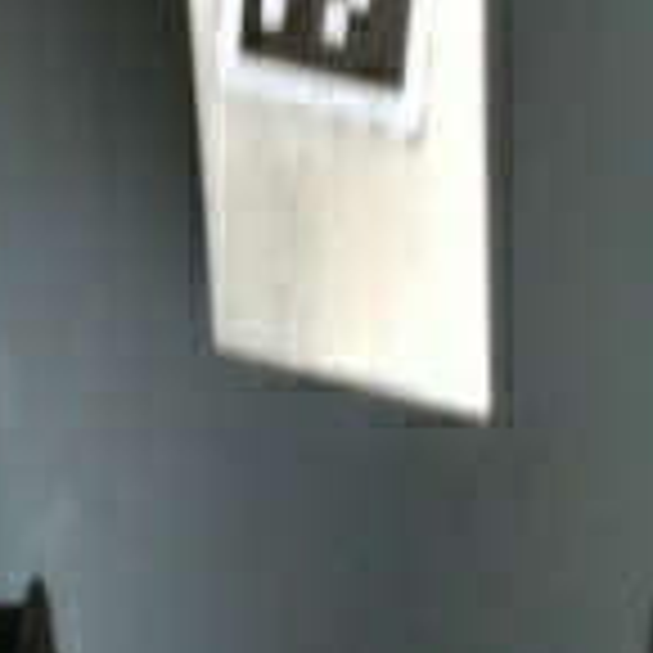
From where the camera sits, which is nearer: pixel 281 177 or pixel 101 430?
pixel 281 177

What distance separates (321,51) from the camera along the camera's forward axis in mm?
83

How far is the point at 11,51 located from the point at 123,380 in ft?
0.120

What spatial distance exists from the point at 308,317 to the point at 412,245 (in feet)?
0.045

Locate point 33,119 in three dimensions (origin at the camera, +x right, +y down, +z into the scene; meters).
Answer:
(-0.049, -0.020, 0.118)

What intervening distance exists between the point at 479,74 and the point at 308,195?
2.2cm

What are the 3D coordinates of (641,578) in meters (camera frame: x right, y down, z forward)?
(0.058, 0.026, 0.136)

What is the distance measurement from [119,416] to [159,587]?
0.020 metres

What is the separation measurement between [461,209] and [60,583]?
0.087 metres

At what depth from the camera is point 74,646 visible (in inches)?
5.27

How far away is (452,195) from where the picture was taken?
8.6 centimetres

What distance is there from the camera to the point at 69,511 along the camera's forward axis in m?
0.130

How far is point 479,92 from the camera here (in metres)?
0.084

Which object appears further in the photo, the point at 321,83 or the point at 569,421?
the point at 569,421

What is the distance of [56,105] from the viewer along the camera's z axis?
0.387 feet

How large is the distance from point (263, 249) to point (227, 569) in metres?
0.057

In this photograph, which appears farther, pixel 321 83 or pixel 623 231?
pixel 623 231

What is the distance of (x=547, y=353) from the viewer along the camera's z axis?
128 mm

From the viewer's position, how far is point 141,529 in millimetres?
131

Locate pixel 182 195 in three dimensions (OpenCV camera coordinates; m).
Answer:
(-0.025, -0.013, 0.121)

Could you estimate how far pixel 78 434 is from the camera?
0.418 ft
